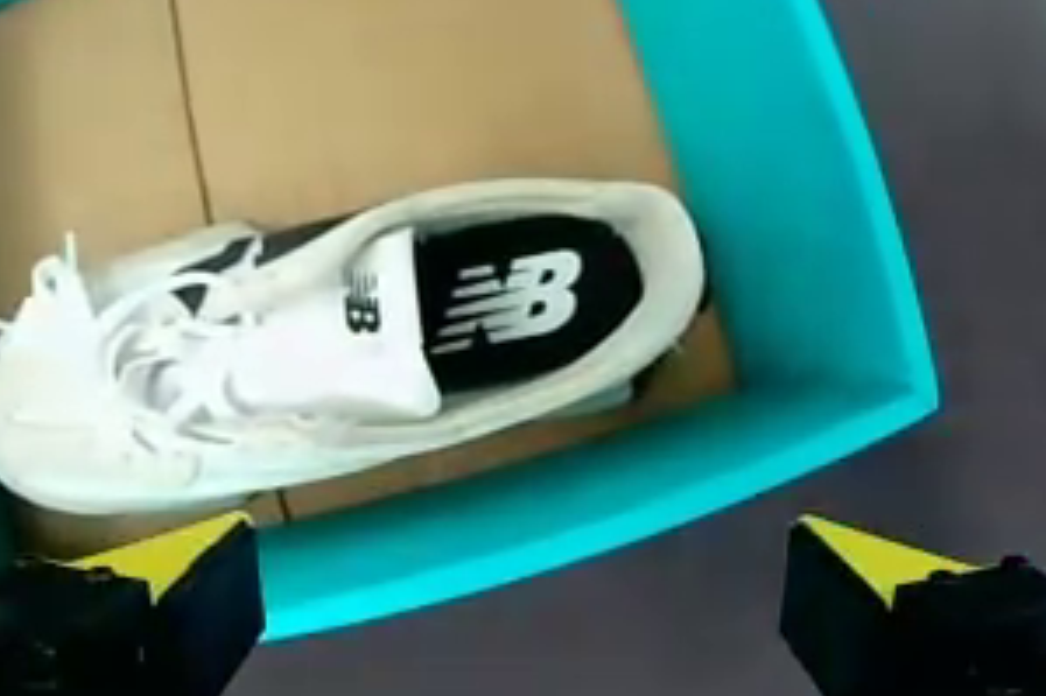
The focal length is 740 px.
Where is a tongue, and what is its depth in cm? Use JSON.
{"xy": [341, 348], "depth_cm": 20.3}
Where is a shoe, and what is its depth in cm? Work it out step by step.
Position in the image: (239, 361)
Edge pixels: (319, 224), (355, 469)
Apparent span = √((355 − 319)² + (469 − 224)²) = 248 px
Physical span ≈ 7.3 cm
Distance from the camera = focal length × physical span / apparent span = 740 × 7.3 / 248 = 21.8 cm
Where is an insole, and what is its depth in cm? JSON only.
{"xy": [519, 292], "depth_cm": 27.2}
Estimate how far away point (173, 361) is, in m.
0.216
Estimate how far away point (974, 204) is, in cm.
35.7
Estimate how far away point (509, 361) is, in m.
0.269
